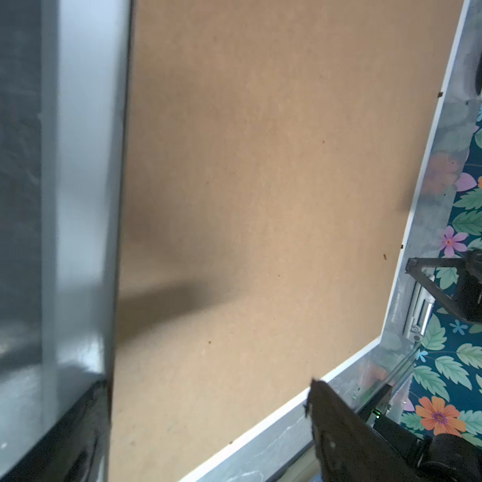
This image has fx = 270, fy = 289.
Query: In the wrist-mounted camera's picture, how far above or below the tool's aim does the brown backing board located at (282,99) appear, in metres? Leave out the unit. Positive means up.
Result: +0.088
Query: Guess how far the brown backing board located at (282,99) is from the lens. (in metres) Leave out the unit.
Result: 0.123
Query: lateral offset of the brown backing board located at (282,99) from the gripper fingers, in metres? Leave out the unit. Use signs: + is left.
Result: -0.033
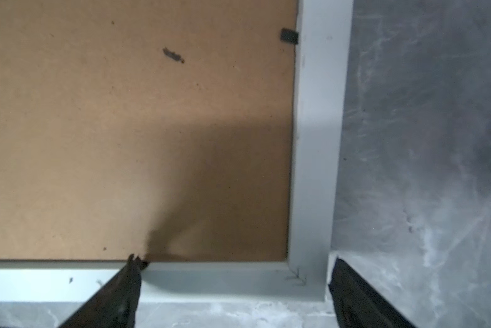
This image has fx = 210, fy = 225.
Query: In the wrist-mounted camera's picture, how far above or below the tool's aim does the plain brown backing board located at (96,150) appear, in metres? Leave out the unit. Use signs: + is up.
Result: +0.045
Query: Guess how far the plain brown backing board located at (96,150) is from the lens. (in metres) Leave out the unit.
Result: 0.094
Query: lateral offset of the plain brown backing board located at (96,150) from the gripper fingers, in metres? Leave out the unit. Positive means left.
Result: +0.061
